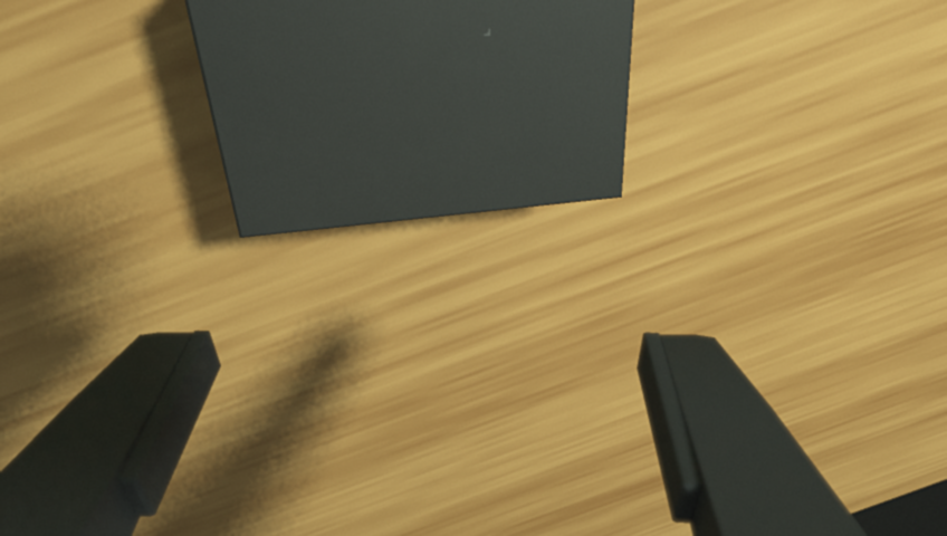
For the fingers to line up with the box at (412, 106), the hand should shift 8 mm to the left.
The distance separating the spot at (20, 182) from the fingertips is 145 mm.
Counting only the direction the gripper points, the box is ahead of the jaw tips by 68 mm.
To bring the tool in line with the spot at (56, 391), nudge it left.
